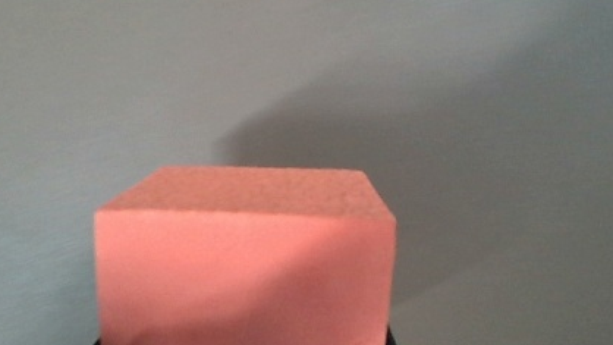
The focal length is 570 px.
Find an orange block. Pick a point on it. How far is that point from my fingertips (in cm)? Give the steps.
Where the fingertips would meet: pixel (253, 342), depth ~ 16.4 cm
Orange block: pixel (244, 275), depth ~ 11.0 cm
Forward = object depth - fingertip depth = 11.0 - 16.4 = -5.4 cm
Right of the fingertips ~ 0.2 cm
Down from the fingertips ~ -3.4 cm
Total distance = sqrt(forward**2 + right**2 + down**2) = sqrt((-5.4)**2 + 0.2**2 + (-3.4)**2) = 6.4 cm
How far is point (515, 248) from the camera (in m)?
0.196
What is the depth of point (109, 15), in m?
0.198
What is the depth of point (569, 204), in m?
0.195
